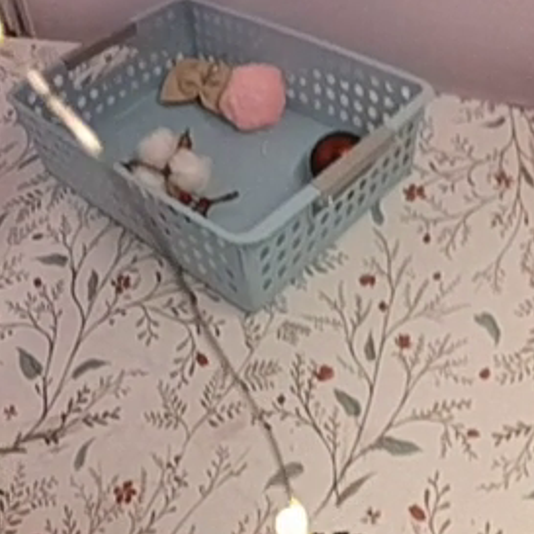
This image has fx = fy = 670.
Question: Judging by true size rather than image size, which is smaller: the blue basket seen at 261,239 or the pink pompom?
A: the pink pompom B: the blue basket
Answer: A

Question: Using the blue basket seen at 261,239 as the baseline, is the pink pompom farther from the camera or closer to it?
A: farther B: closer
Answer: A

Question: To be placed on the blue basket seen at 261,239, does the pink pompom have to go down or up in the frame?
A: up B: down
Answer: B

